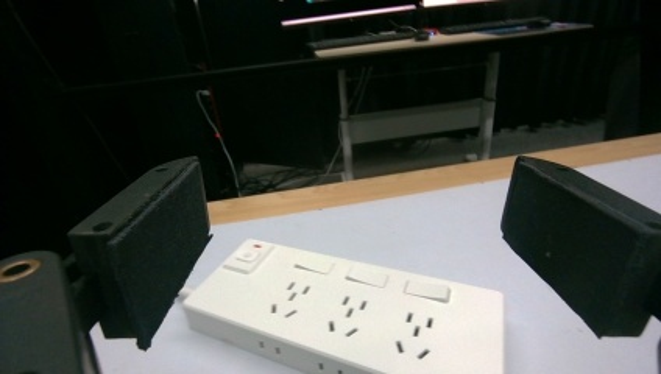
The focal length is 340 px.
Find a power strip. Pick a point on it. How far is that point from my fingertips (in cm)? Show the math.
Where the fingertips would meet: at (360, 193), depth ≈ 11.2 cm
Power strip: at (339, 315), depth ≈ 22.6 cm
Ahead = object depth - fingertip depth = 22.6 - 11.2 = 11.4 cm
Right of the fingertips ≈ -0.4 cm
Down from the fingertips ≈ 8.4 cm
Distance = sqrt(ahead^2 + right^2 + down^2) = sqrt(11.4^2 + (-0.4)^2 + 8.4^2) = 14.2 cm
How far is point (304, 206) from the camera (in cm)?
45.3
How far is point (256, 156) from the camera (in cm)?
219.9
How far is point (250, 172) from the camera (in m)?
2.293
